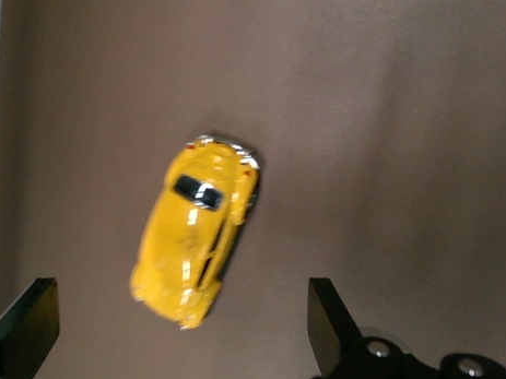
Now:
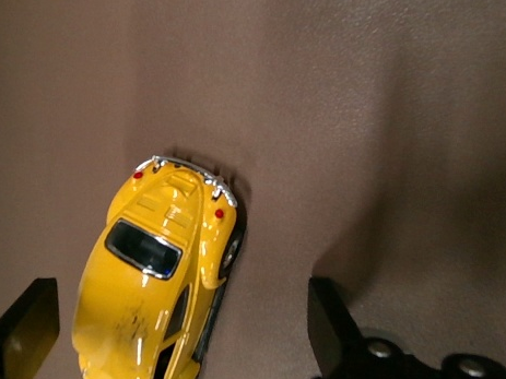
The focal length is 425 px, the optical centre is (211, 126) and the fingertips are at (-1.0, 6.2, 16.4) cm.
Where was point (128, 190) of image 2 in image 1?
[183, 157]
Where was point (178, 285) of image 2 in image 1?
[220, 217]
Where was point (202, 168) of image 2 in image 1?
[234, 144]
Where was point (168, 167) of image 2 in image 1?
[211, 143]
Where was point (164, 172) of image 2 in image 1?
[208, 145]
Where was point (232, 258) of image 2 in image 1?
[251, 205]
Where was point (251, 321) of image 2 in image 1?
[260, 252]
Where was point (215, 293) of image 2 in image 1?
[237, 230]
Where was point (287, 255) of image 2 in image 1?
[289, 204]
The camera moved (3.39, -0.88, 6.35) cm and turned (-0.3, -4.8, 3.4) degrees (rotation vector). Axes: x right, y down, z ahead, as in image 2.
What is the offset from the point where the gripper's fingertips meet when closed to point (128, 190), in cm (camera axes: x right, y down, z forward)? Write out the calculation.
In image 1: (183, 157)
Lens distortion: small
With the camera's turn undone = (183, 157) rotated by (0.3, 4.8, -3.4) degrees = (220, 155)
Shift in x = 220 - 128 = 92 px
Pixels from centre = 220 - 211 = 9 px
Depth = (focal length * move right - pixels from centre * move ahead) / shift = (425 * 3.39 - 9 * 6.35) / 92 = (1440.75 - 57.15) / 92 = 1383.6 / 92 = 15.0 cm
Right of the camera = (x - centre x) * depth / focal length = (128 - 211) * 15.0 / 425 = -2.9 cm
Down from the camera = (y - centre y) * depth / focal length = (190 - 126) * 15.0 / 425 = 2.3 cm
Offset = (right, down, depth) - fingertips = (-2.9, 2.3, 15.0) - (-1.0, 6.2, 16.4) = (-1.9, -3.9, -1.4) cm
Between the fingers? no
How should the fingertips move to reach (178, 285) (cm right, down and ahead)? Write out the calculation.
In image 1: (220, 217)
Lens distortion: small
With the camera's turn undone = (220, 217) rotated by (0.3, 4.8, -3.4) degrees = (261, 213)
Shift in x = 261 - 178 = 83 px
Pixels from centre = 261 - 211 = 50 px
Depth = (focal length * move right - pixels from centre * move ahead) / shift = (425 * 3.39 - 50 * 6.35) / 83 = (1440.75 - 317.5) / 83 = 1123.25 / 83 = 13.5 cm
Right of the camera = (x - centre x) * depth / focal length = (178 - 211) * 13.5 / 425 = -1.0 cm
Down from the camera = (y - centre y) * depth / focal length = (285 - 126) * 13.5 / 425 = 5.1 cm
Offset = (right, down, depth) - fingertips = (-1.0, 5.1, 13.5) - (-1.0, 6.2, 16.4) = (0.0, -1.1, -2.9) cm
Between the fingers? maybe
